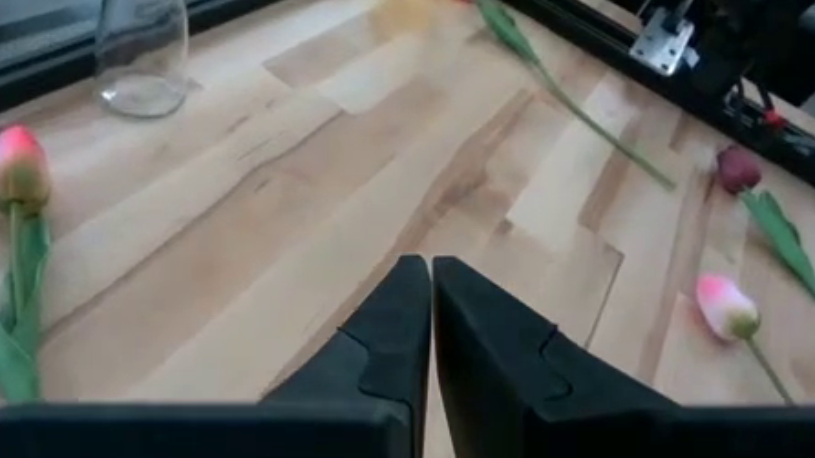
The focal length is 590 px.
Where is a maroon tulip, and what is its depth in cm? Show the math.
Position in the image: (740, 174)
Edges: (728, 146), (744, 189)
Span in the image = sqrt((744 - 728)**2 + (189 - 146)**2) = 46 px
Actual span ~ 4.3 cm
Depth = focal length * actual span / span in the image = 590 * 4.3 / 46 = 55.2 cm
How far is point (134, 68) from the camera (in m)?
0.36
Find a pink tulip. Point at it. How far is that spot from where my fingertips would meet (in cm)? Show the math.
Where the fingertips would meet: pixel (433, 280), depth ~ 11.0 cm
Pink tulip: pixel (728, 307), depth ~ 39.1 cm
Ahead = object depth - fingertip depth = 39.1 - 11.0 = 28.1 cm
Right of the fingertips ~ 22.3 cm
Down from the fingertips ~ 6.8 cm
Total distance = sqrt(ahead**2 + right**2 + down**2) = sqrt(28.1**2 + 22.3**2 + 6.8**2) = 36.5 cm
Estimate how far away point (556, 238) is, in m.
0.42
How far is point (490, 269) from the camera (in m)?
0.38
